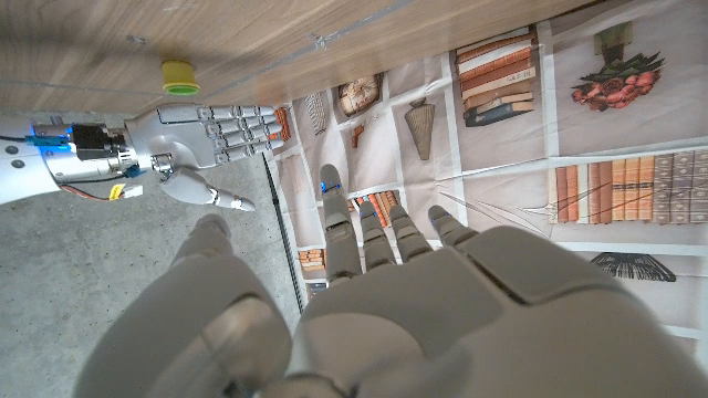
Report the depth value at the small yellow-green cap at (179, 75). 413 mm
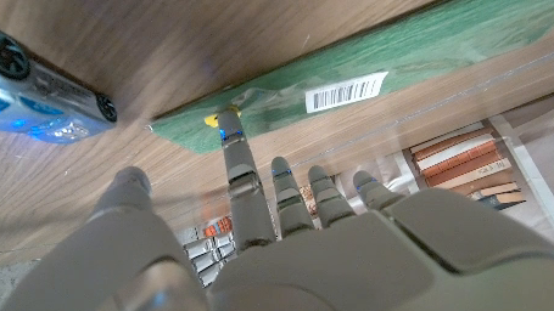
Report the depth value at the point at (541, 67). 316 mm
